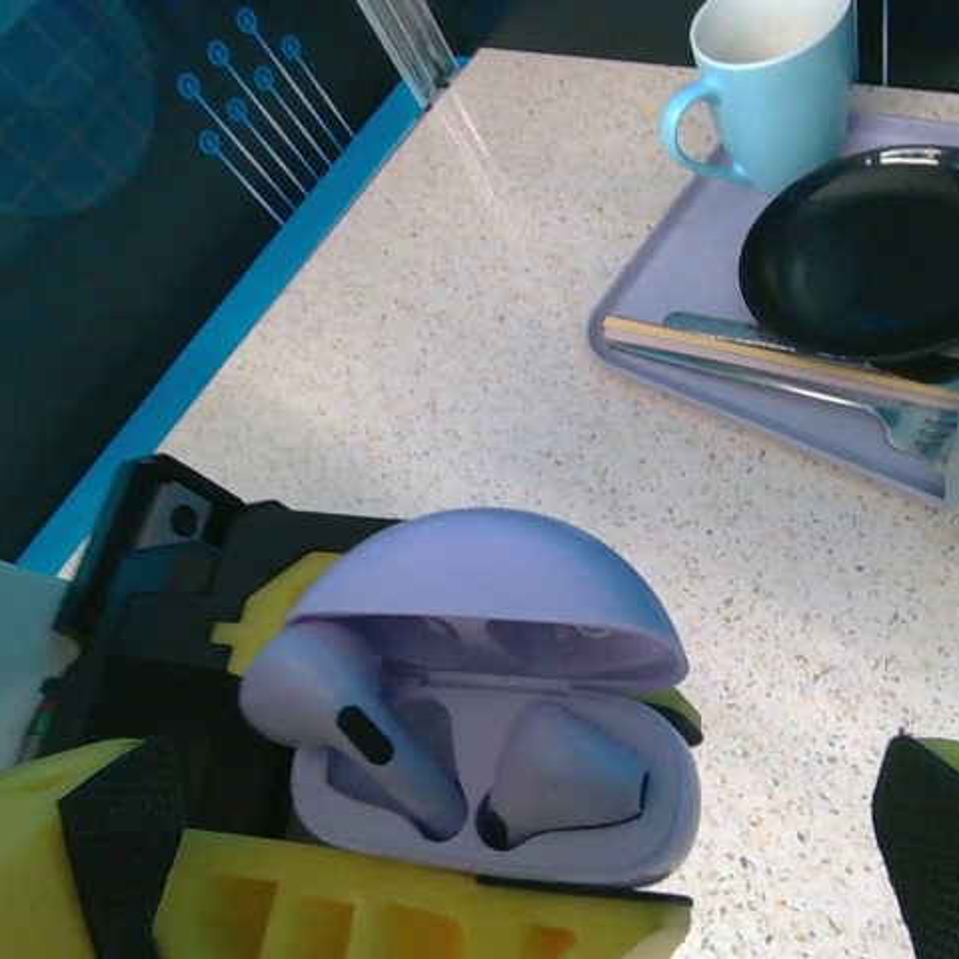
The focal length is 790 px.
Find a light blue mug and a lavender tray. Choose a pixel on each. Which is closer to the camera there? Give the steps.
Light blue mug: at (770, 80), depth ≈ 40.5 cm
Lavender tray: at (668, 370), depth ≈ 46.0 cm
Compare the depths: 40.5 < 46.0
Closer: light blue mug
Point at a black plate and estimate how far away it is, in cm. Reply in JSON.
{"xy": [890, 248], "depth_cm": 42.5}
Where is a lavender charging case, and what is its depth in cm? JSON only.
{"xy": [630, 852], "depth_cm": 8.3}
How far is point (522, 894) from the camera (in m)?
0.088
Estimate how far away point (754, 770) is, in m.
0.349
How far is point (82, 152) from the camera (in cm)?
57.8
